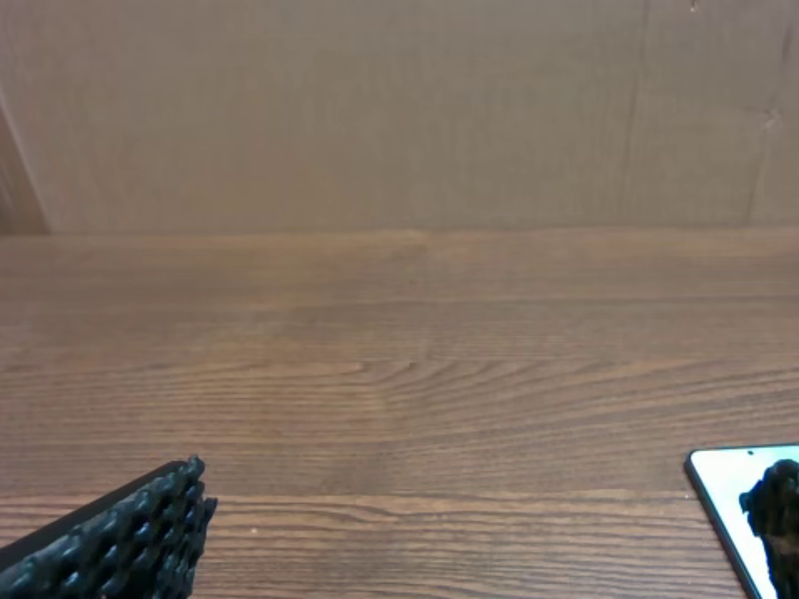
From the end effector fingertips to the phone located at (726, 468) it is 263 millimeters.
